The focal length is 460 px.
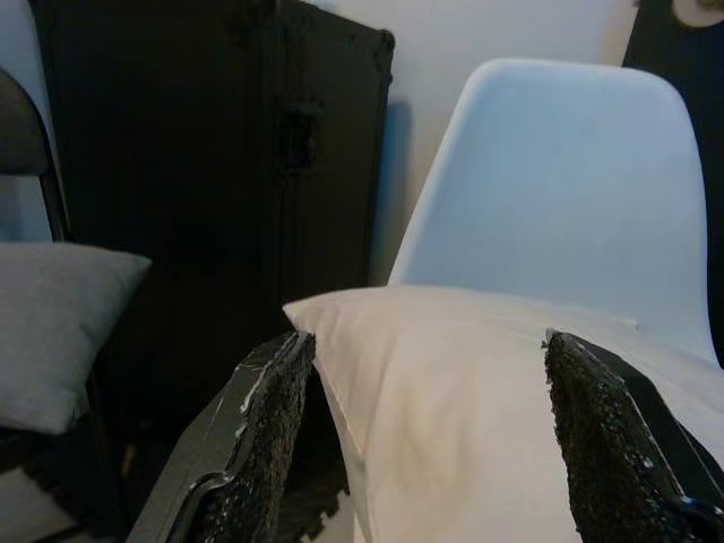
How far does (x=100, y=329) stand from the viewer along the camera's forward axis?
0.492 m

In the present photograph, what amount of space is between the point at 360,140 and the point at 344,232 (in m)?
0.160

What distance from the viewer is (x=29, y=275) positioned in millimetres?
485

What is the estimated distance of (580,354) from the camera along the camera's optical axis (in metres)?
0.094

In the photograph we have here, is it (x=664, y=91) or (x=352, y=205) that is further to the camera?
(x=352, y=205)

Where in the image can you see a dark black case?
(205, 170)

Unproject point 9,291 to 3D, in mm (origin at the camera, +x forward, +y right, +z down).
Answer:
(456, -356, 21)

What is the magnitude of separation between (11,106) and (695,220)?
86.3cm

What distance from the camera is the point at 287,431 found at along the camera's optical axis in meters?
0.094

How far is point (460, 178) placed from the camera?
49.4cm

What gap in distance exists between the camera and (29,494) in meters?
0.859

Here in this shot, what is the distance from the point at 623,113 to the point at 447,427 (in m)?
0.434

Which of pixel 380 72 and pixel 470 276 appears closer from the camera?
pixel 470 276

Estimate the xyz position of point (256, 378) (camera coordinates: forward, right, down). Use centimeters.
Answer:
(8.7, -2.1, 2.1)

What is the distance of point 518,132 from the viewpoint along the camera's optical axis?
1.657ft

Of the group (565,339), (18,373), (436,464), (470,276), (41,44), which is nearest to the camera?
(565,339)

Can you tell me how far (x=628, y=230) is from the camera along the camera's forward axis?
1.724 feet

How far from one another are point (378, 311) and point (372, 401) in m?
0.097
